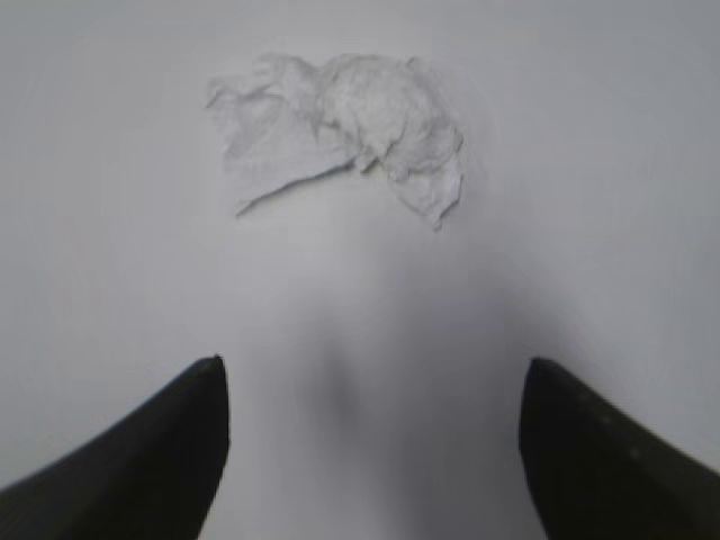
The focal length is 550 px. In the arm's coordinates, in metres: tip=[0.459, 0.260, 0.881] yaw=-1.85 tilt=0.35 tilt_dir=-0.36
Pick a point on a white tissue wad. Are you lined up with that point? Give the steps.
White tissue wad: at (296, 120)
Spot straight below the gripper: (359, 330)
Error right in the picture ≈ -0.028 m
Error up in the picture ≈ 0.088 m
Picture right, in the arm's axes = (cos(yaw), sin(yaw)) = (cos(-1.85), sin(-1.85)) = (-0.276, -0.961)
Picture up, in the arm's axes = (-sin(yaw), cos(yaw)) = (0.961, -0.276)
Move = error right × picture right + error up × picture up = -0.028 × (-0.276, -0.961) + 0.088 × (0.961, -0.276) = (0.092, 0.003) m
Target = tip + move = (0.459, 0.260) + (0.092, 0.003) = (0.551, 0.263) m
Distance to move = √(0.092² + 0.003²) = 0.092 m
Lined up (within 0.02 m)? 0.092 ≥ 0.02, so no
